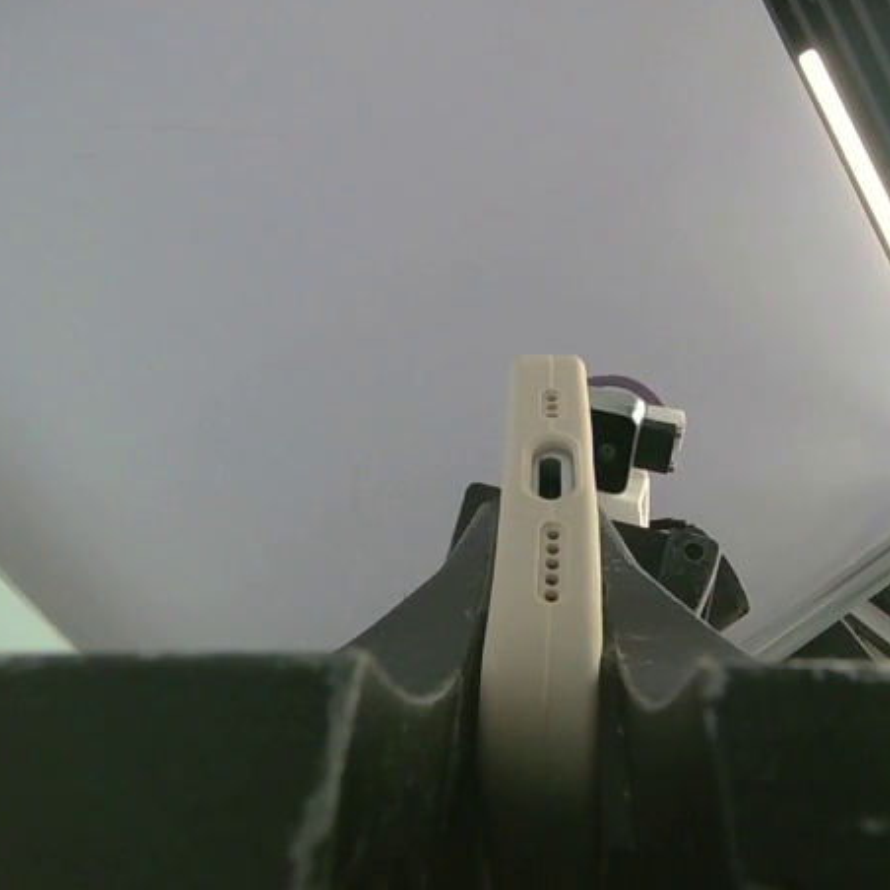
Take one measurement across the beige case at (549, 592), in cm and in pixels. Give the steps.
Physical span ≈ 1.3 cm
Edge pixels: (494, 589), (602, 595)
Apparent span = √((602 - 494)² + (595 - 589)²) = 108 px
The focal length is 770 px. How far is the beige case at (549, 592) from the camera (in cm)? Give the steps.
Depth = focal length × physical span / apparent span = 770 × 1.3 / 108 = 9.3 cm
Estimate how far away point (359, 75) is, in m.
0.752
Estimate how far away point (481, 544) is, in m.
0.116
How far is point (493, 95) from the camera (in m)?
0.778
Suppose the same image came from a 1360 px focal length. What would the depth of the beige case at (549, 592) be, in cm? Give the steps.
Depth = focal length × physical span / apparent span = 1360 × 1.3 / 108 = 16.4 cm
